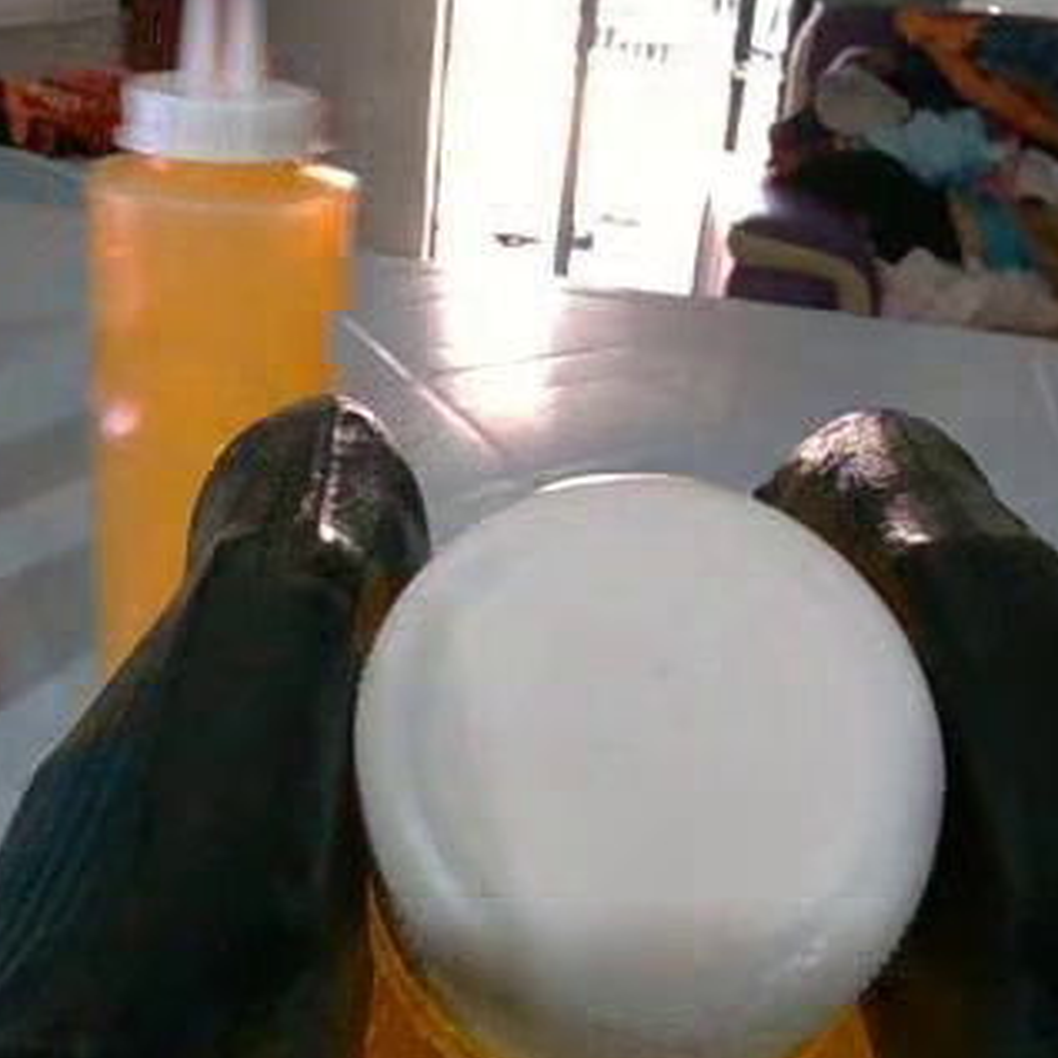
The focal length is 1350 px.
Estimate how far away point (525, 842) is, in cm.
6.2
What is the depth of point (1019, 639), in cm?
6.6
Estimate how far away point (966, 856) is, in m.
0.061
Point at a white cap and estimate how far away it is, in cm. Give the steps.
Location: (645, 765)
Opposite edges: (362, 785), (942, 785)
Span in pixels = 942 - 362 = 580 px
Real span ~ 2.7 cm
Depth = focal length * real span / span in pixels = 1350 * 2.7 / 580 = 6.3 cm
